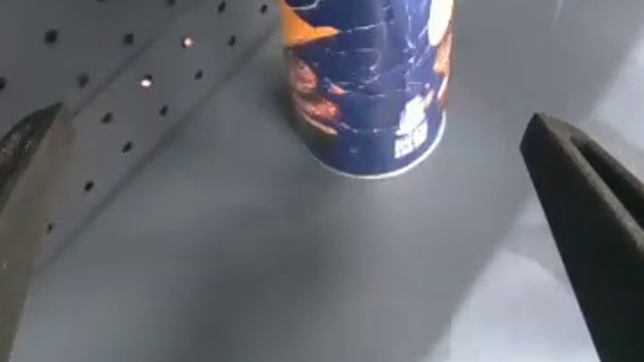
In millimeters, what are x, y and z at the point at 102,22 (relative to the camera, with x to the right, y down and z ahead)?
(-81, -59, 207)

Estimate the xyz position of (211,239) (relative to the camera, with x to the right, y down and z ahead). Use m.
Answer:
(-0.047, 0.025, 0.247)

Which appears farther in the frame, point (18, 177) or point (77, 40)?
point (77, 40)

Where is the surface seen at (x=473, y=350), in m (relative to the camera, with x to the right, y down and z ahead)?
(0.054, 0.061, 0.222)

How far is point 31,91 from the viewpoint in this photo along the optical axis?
196 millimetres

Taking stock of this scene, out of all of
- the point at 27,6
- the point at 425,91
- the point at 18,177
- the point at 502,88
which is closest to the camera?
the point at 18,177

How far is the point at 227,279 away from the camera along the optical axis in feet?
0.781

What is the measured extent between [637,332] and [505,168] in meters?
0.170

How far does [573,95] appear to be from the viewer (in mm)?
278

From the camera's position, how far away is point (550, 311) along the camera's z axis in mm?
230

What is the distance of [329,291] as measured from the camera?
0.771ft

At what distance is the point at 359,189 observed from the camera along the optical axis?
257mm

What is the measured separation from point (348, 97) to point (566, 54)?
0.440 ft

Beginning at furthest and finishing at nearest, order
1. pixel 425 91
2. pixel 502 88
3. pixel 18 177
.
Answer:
pixel 502 88
pixel 425 91
pixel 18 177

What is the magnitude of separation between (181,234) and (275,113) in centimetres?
7.4

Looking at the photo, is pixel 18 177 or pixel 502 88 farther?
pixel 502 88

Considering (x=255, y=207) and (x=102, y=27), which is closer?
(x=102, y=27)

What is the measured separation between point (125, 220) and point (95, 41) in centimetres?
8.2

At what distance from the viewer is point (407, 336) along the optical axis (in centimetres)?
22.5

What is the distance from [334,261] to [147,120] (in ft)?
0.337

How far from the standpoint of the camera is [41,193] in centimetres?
10.4

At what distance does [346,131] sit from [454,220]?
0.059m

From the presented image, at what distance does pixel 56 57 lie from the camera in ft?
0.648
